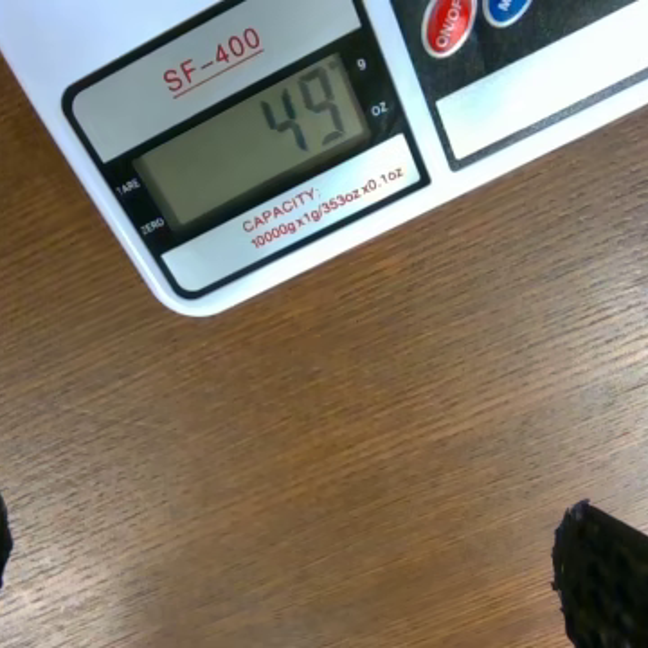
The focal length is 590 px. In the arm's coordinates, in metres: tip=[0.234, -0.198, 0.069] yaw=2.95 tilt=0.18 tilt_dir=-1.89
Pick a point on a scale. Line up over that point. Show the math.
Scale: pixel (269, 125)
Where the gripper would land: (286, 365)
Gap right in the picture ≈ -0.005 m
Gap up in the picture ≈ 0.065 m
Picture right, in the arm's axes = (cos(yaw), sin(yaw)) = (cos(2.95), sin(2.95)) = (-0.982, 0.190)
Picture up, in the arm's axes = (-sin(yaw), cos(yaw)) = (-0.190, -0.982)
Move = gap right * picture right + gap up * picture up = -0.005 * (-0.982, 0.190) + 0.065 * (-0.190, -0.982) = (-0.007, -0.065) m
Target = tip + move = (0.234, -0.198) + (-0.007, -0.065) = (0.227, -0.263) m
Distance to move = sqrt((-0.007)^2 + (-0.065)^2) = 0.065 m
Lined up before moving (within 0.02 m)? 0.065 >= 0.02, so no
